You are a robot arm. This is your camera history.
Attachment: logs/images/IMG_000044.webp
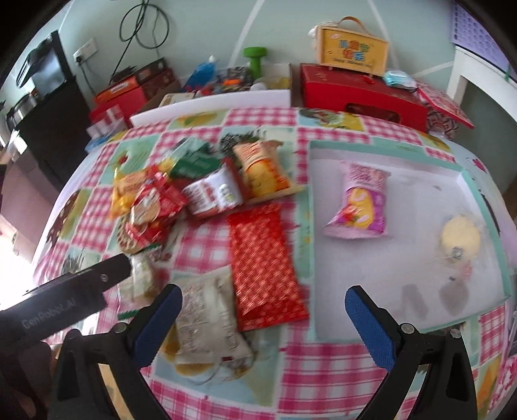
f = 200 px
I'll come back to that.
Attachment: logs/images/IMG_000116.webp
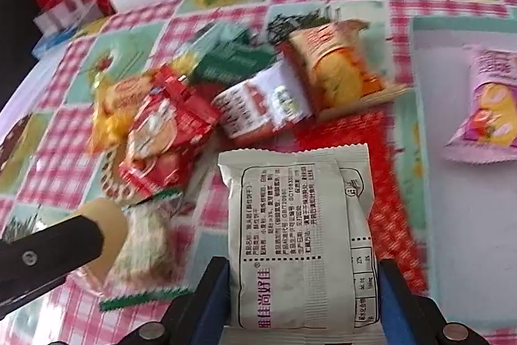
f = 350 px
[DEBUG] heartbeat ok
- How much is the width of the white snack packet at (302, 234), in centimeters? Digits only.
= 4.9
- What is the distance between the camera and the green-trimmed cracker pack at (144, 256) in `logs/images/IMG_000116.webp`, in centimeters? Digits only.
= 18.9
